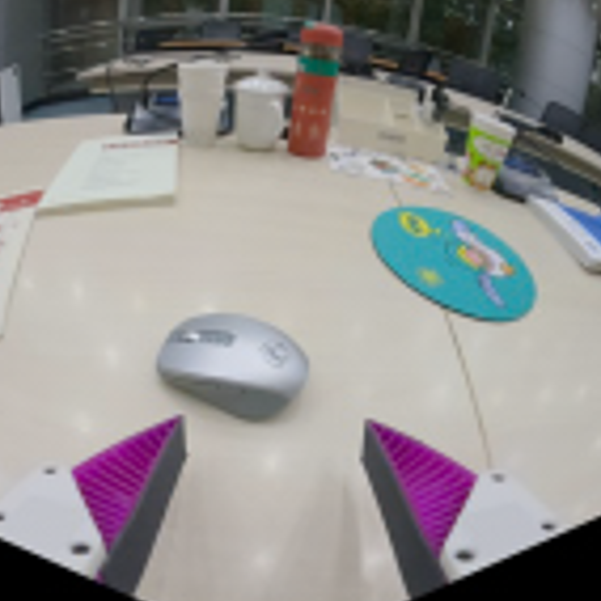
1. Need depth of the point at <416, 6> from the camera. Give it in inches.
The z-distance from the camera to the point at <416, 6> is 150.7 inches.
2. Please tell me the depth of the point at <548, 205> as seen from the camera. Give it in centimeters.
Seen from the camera, the point at <548, 205> lies at a depth of 58.5 centimeters.
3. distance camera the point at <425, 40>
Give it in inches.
Measured from the camera, the point at <425, 40> is 166.0 inches away.
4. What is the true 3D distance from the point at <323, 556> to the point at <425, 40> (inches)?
The 3D distance between the point at <323, 556> and the point at <425, 40> comes to 234.5 inches.
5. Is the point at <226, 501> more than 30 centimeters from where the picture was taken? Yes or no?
No
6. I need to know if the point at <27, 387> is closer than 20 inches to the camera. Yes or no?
Yes
